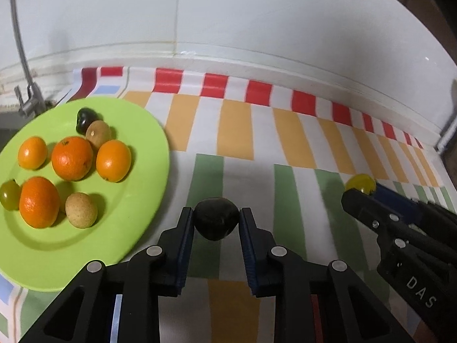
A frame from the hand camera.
I want the one farther from the camera, the colourful striped cloth or the dark fruit at (215, 217).

The colourful striped cloth

how wide is the dark fruit at (215, 217), more than 4.6 centimeters? Yes or no?

No

